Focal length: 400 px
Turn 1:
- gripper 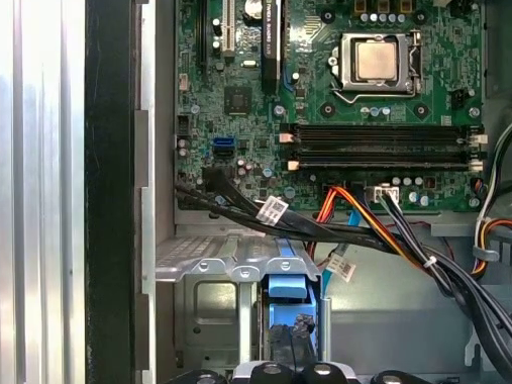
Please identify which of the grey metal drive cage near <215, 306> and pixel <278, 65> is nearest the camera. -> Pixel <278, 65>.
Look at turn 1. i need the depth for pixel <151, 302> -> 16.8 centimetres.
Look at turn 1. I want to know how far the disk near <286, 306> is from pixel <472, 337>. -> 17.4 centimetres.
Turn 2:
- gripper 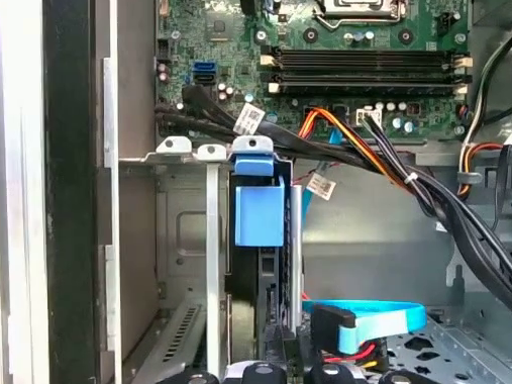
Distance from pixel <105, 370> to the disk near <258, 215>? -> 9.0 centimetres.
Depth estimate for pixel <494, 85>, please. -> 31.5 centimetres.
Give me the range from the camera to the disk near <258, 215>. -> 17.5 centimetres.
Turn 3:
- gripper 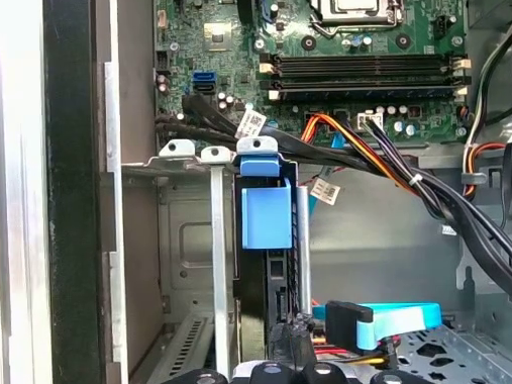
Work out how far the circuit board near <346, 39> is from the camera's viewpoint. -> 30.9 centimetres.
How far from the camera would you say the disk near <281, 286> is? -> 17.7 centimetres.
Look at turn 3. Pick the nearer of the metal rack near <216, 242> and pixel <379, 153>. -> The metal rack near <216, 242>.
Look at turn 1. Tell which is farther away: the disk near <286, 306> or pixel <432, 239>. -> Pixel <432, 239>.
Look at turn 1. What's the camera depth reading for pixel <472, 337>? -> 27.4 centimetres.
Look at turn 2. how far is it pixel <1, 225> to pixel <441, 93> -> 37.1 centimetres.
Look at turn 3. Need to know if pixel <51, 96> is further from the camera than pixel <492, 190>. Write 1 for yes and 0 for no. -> 0
